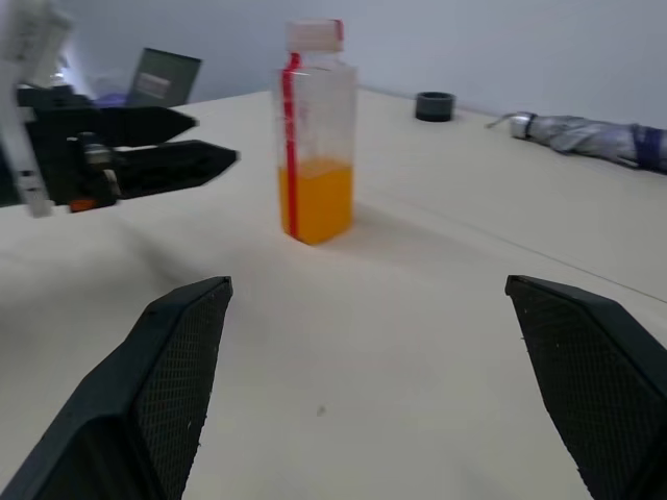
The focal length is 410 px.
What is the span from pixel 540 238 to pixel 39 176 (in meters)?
0.367

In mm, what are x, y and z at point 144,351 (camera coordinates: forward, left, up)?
(65, 30, -16)

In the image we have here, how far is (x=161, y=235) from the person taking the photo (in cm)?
35.5

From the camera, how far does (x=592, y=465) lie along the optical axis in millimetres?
71

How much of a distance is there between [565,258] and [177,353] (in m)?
0.334

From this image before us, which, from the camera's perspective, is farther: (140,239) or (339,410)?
(140,239)

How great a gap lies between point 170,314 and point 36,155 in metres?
0.205

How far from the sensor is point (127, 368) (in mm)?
62

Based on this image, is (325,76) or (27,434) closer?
(27,434)

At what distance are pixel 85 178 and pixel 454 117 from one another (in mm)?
613

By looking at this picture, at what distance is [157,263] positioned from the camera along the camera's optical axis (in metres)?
0.318

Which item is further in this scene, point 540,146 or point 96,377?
point 540,146

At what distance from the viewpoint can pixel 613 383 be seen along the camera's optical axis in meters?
0.066

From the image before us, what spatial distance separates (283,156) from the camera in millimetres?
318

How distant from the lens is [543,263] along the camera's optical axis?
0.322 metres

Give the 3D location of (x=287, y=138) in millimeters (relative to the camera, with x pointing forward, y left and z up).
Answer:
(310, 33, 84)

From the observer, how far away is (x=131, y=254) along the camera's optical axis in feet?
1.079

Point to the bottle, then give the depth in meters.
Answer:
[315,136], 0.314 meters
